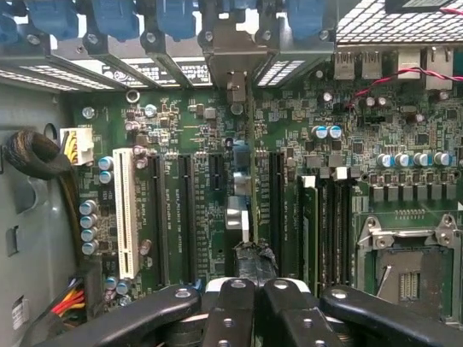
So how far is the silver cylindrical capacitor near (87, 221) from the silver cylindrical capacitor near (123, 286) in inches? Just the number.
2.0
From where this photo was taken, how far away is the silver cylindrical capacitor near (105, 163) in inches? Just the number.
8.7
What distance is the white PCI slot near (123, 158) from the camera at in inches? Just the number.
8.5
